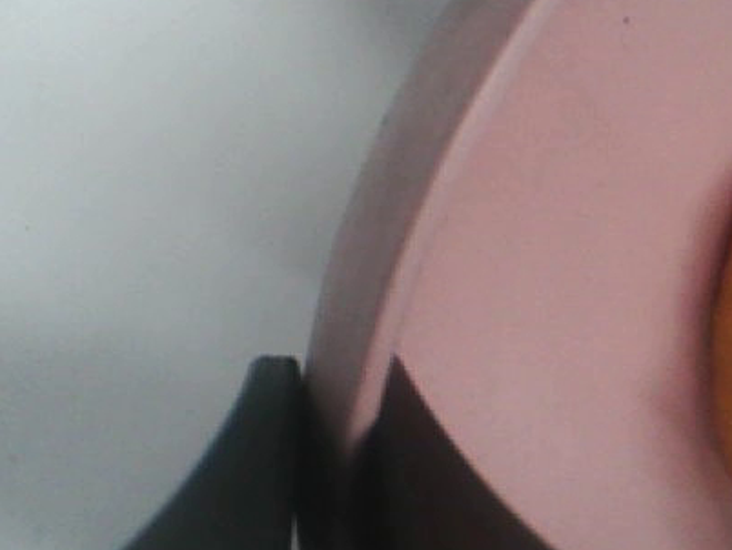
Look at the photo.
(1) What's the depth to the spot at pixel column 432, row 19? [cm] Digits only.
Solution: 28.5
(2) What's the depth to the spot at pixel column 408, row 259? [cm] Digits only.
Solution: 9.2
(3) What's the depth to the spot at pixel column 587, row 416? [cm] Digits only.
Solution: 14.9
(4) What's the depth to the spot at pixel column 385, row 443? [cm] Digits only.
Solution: 9.6
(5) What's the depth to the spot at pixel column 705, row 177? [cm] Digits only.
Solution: 15.1
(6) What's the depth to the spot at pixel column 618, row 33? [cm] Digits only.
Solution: 13.0
